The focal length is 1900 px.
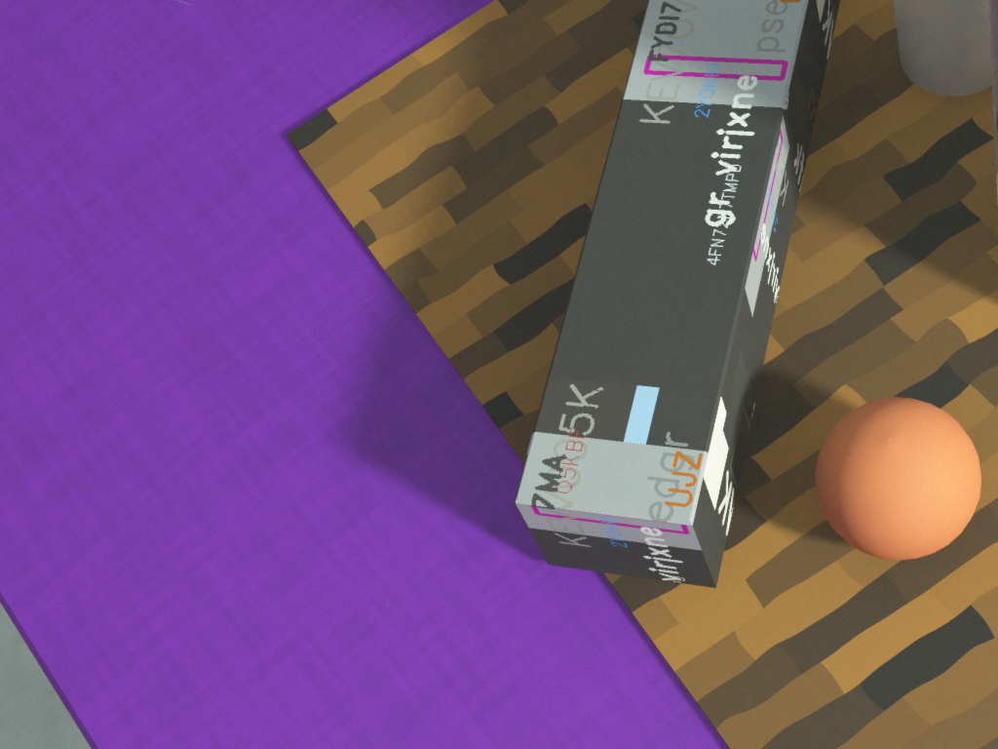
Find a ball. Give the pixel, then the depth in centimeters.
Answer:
(898, 479), 44.5 centimeters

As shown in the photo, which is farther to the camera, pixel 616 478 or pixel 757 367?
pixel 757 367

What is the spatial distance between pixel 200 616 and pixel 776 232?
18.8 centimetres

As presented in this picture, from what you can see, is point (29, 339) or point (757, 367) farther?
point (29, 339)

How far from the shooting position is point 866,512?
450mm

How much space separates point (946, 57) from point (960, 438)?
126 mm

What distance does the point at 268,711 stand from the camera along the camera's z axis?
501mm

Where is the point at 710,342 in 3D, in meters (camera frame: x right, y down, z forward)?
(0.053, -0.008, 0.474)

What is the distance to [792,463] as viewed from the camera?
1.627 feet

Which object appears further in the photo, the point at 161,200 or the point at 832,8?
the point at 161,200

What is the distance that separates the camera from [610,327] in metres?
0.484

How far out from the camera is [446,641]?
498 millimetres

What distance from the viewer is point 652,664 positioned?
0.481m

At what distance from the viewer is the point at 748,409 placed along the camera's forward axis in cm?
49.9

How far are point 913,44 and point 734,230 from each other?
0.283 ft

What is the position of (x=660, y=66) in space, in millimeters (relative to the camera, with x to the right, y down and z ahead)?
(44, -84, 521)

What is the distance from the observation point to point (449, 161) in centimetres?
57.4

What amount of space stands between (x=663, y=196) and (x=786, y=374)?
5.9 centimetres
